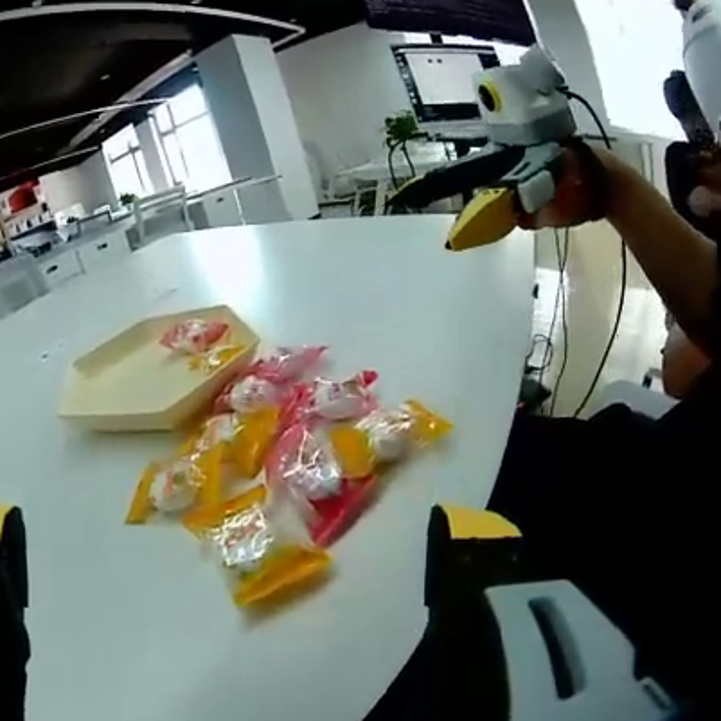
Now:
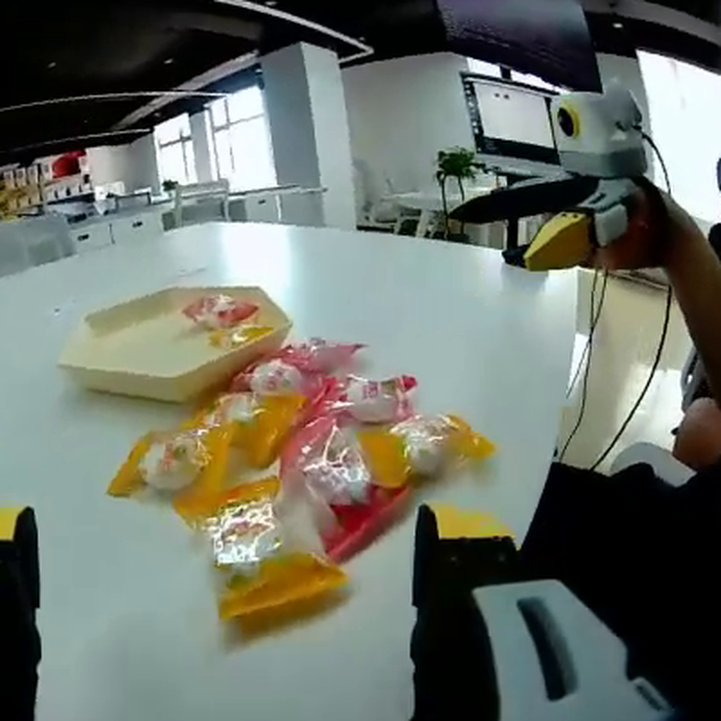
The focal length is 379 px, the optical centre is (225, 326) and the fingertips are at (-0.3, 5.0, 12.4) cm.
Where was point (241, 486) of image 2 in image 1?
[236, 497]
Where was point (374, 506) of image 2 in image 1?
[347, 495]
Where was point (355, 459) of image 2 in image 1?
[326, 458]
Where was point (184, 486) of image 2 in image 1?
[187, 505]
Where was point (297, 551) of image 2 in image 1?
[288, 543]
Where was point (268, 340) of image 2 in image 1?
[241, 359]
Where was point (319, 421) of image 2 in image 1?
[292, 429]
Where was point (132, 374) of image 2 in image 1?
[125, 415]
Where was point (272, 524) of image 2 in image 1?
[264, 525]
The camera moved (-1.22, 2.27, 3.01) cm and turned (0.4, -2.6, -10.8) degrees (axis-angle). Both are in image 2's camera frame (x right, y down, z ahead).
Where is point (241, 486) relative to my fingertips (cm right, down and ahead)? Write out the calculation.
In image 1: (236, 497)
Lens distortion: too large to triangulate
Depth by eye: about 16.6 cm
Right of the camera: about 0.8 cm
Down from the camera: about 7.5 cm
From the fingertips = (right, down, depth) - fingertips = (0.8, 7.5, 16.6) - (-0.3, 5.0, 12.4) = (1.1, 2.5, 4.2) cm
Between the fingers? no
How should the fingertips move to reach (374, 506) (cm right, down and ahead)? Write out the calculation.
In image 1: (347, 495)
Lens distortion: too large to triangulate
Depth by eye: about 14.8 cm
Right of the camera: about 6.8 cm
Down from the camera: about 8.1 cm
From the fingertips = (right, down, depth) - fingertips = (6.8, 8.1, 14.8) - (-0.3, 5.0, 12.4) = (7.1, 3.1, 2.4) cm
Between the fingers? no
